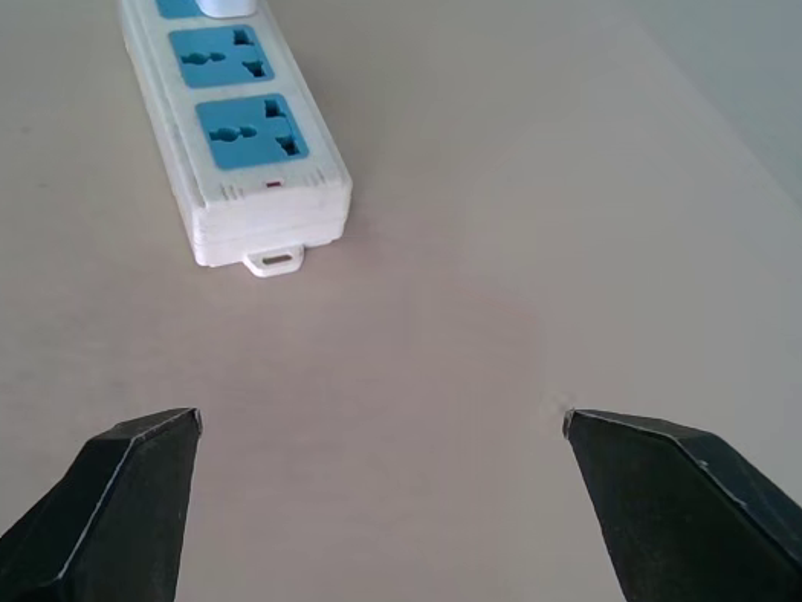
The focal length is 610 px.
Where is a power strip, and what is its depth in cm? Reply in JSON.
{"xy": [260, 182], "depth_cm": 20.7}
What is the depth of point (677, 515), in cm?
7.3
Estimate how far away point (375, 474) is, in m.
0.20
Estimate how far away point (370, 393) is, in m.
0.21
